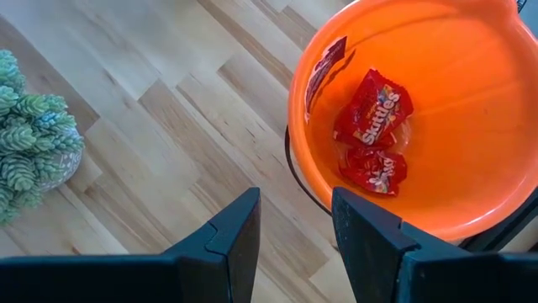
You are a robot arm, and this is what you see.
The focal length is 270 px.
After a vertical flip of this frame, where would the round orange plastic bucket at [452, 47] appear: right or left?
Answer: Right
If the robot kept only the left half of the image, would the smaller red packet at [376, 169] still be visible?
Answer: No
